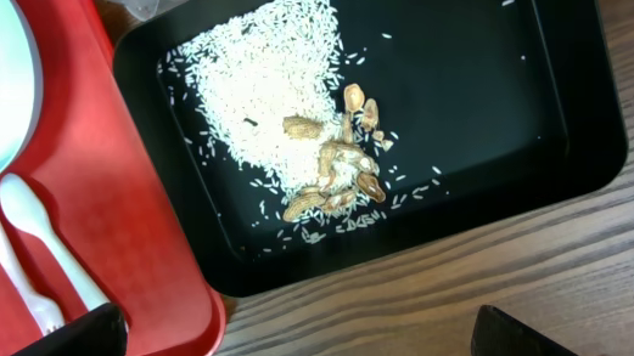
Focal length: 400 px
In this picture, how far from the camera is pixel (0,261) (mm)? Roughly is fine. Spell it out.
three hundred five millimetres
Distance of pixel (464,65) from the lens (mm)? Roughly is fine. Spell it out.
two hundred fifty-eight millimetres
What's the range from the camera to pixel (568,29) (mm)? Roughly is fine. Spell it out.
two hundred thirty-three millimetres
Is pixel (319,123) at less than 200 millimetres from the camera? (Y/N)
N
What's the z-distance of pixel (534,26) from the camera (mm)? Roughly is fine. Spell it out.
two hundred fifty-one millimetres
